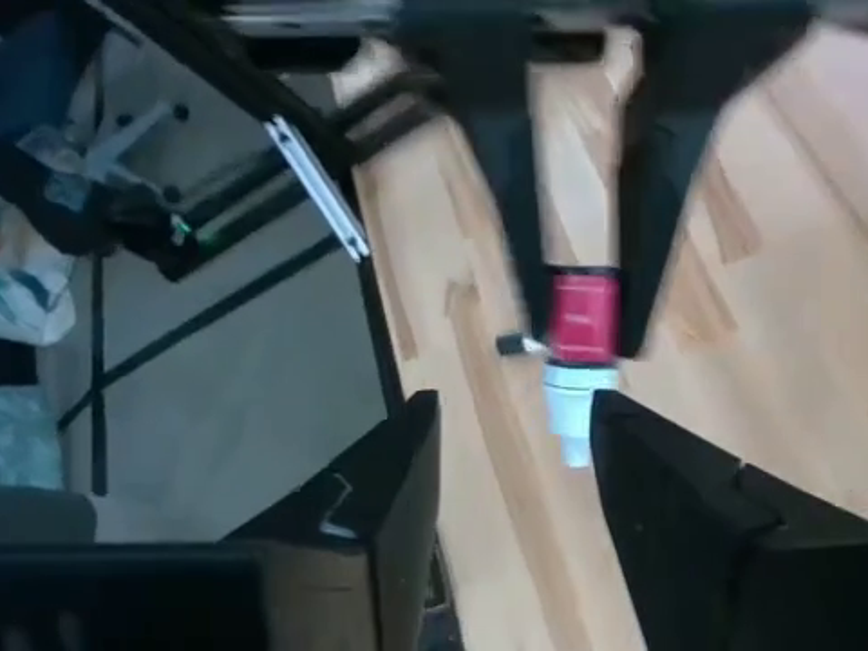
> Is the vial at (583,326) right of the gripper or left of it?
right
